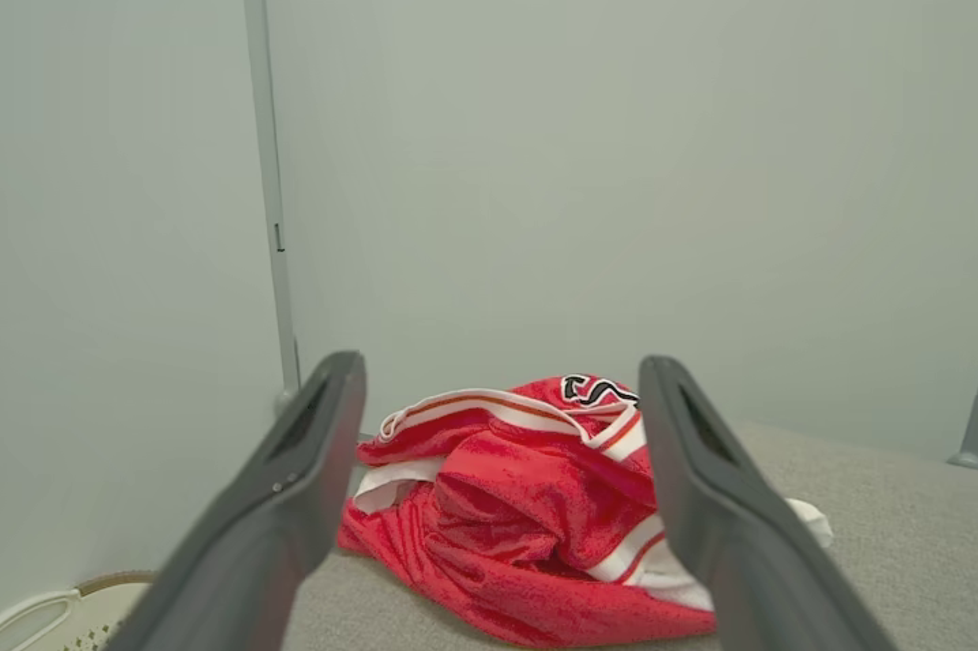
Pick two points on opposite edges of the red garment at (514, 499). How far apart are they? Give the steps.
Physical span ≈ 12.9 cm
Endpoints: (500, 392), (535, 646)
Span in pixels = √((535 - 500)² + (646 - 392)²) = 256 px
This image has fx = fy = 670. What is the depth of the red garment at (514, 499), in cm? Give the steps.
Depth = focal length × physical span / span in pixels = 670 × 12.9 / 256 = 33.8 cm
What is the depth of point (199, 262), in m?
0.745
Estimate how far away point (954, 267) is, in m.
0.718
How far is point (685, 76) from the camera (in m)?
0.765
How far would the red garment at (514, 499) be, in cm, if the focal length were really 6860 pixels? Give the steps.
Depth = focal length × physical span / span in pixels = 6860 × 12.9 / 256 = 345.7 cm
